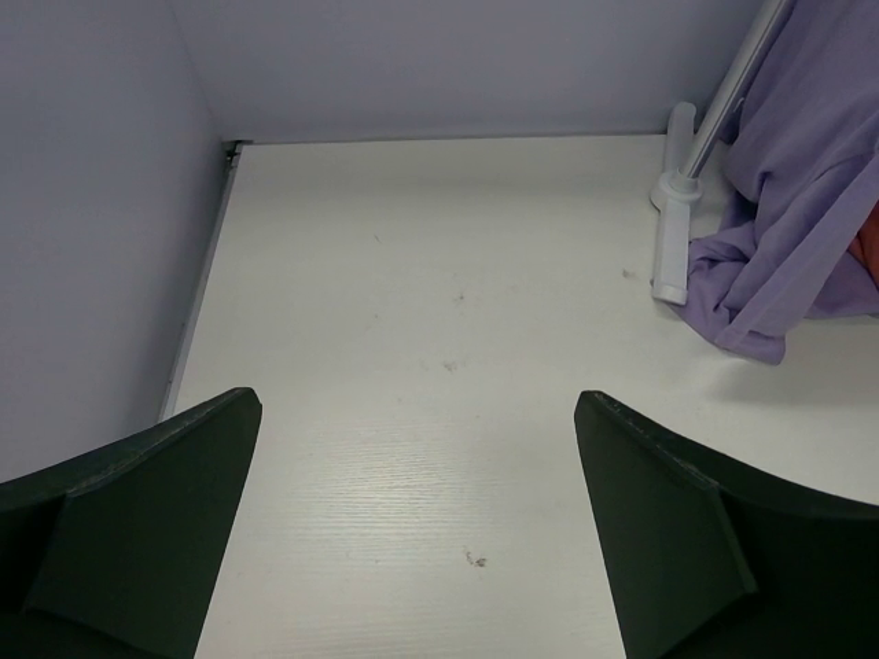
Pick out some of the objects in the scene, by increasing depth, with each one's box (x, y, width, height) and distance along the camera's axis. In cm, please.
1. purple cloth: [677, 0, 202, 364], 45.1 cm
2. red cloth: [849, 203, 30, 83], 57.0 cm
3. white metal stand: [651, 0, 143, 305], 64.2 cm

